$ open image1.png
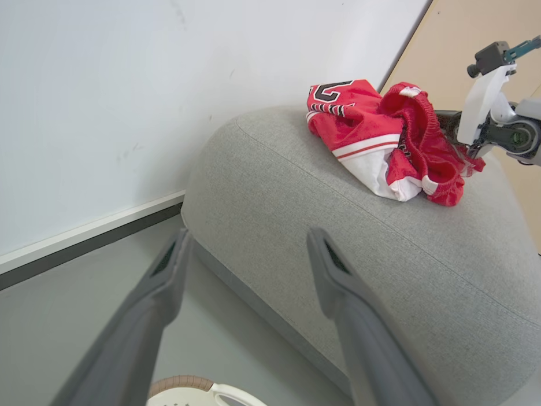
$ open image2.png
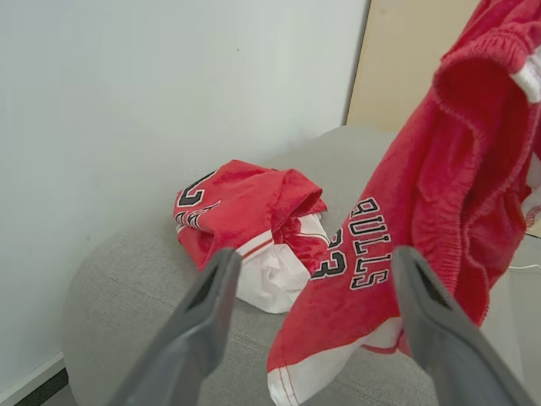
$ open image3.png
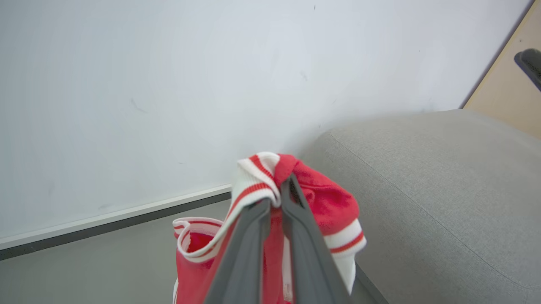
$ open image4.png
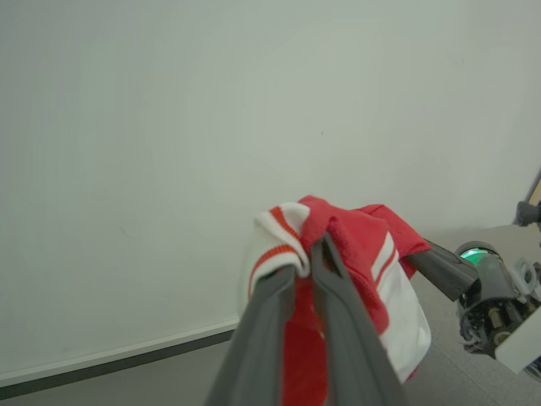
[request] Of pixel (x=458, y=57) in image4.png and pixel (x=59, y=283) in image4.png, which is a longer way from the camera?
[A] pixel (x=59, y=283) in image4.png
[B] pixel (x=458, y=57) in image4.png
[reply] B
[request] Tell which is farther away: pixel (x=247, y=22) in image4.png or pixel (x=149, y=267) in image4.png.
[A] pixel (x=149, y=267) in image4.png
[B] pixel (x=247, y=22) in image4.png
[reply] A
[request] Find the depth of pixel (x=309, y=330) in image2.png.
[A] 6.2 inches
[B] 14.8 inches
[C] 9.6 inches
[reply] C
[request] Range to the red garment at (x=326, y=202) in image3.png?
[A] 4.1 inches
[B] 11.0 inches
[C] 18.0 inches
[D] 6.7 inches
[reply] A
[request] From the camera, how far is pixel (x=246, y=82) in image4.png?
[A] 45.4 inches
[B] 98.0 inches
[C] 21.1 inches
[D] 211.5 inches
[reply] C
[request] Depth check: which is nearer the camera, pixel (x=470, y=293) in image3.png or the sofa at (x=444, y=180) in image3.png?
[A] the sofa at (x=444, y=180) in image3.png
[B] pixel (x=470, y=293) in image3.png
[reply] B
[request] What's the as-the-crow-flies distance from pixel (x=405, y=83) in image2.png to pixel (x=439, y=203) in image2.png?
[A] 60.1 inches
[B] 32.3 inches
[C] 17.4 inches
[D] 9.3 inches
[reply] A
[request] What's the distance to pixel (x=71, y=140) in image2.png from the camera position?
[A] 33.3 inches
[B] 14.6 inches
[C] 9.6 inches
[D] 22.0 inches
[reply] D
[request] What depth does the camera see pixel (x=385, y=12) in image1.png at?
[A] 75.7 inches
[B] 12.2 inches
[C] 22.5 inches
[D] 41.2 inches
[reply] D
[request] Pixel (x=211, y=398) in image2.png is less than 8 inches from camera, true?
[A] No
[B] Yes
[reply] A
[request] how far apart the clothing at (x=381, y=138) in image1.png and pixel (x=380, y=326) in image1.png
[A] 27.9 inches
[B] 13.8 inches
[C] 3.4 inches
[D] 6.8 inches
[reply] B
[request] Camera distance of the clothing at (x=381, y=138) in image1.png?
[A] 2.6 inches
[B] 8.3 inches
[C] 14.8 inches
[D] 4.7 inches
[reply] C
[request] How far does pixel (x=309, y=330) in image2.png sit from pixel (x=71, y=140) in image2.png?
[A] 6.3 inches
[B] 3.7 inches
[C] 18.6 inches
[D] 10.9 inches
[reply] C
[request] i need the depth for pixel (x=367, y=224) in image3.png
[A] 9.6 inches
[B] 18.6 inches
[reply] B
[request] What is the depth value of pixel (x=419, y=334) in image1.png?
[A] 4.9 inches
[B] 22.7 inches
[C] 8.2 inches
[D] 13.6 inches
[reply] D
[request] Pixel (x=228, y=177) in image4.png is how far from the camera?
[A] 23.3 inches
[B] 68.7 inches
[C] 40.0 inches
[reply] A
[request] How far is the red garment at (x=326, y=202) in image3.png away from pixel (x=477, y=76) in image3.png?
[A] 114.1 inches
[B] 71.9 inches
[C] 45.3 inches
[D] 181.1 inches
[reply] B
